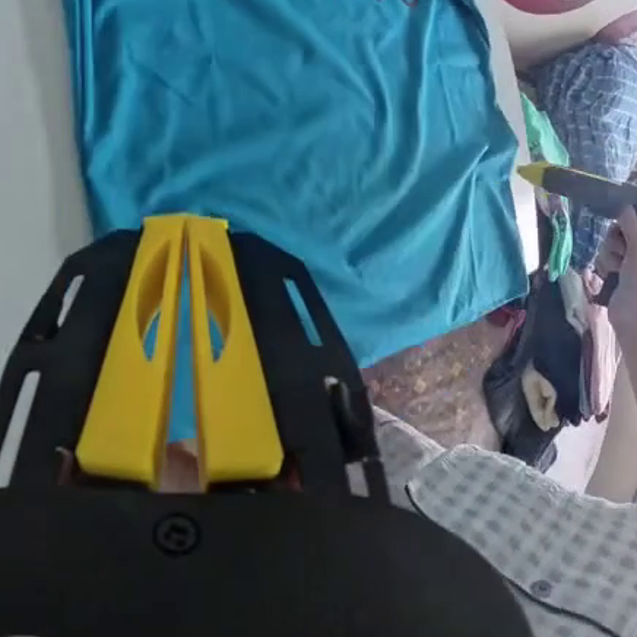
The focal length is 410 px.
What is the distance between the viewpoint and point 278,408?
77 mm

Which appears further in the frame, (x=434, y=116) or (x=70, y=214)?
(x=434, y=116)

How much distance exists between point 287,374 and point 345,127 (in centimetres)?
28.3

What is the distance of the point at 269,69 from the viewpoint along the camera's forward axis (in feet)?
0.846

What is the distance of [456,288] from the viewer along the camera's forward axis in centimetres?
44.2

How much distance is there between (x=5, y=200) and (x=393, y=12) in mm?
389

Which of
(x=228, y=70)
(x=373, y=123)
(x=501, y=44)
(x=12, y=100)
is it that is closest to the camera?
(x=12, y=100)

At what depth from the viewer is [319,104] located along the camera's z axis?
11.47 inches

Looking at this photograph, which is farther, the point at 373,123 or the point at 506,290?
the point at 506,290

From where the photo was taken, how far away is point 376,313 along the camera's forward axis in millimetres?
362

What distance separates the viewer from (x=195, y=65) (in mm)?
222

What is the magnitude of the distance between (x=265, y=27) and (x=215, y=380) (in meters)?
0.280

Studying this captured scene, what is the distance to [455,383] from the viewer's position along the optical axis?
98.5 centimetres

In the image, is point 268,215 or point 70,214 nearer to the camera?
point 70,214

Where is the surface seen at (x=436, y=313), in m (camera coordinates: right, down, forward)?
(0.118, -0.002, 0.416)

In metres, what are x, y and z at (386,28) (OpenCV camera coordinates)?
(0.082, -0.266, 0.331)

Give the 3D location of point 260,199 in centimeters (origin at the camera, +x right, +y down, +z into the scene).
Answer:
(-3.8, -8.1, 27.2)

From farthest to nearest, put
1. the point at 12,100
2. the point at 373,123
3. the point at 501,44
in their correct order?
the point at 501,44 > the point at 373,123 > the point at 12,100

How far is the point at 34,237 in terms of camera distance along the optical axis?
18.5 cm

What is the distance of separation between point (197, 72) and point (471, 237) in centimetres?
34.2

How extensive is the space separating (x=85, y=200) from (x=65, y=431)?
7.40 inches

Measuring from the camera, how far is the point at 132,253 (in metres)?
0.094

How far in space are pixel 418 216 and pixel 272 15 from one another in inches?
8.73
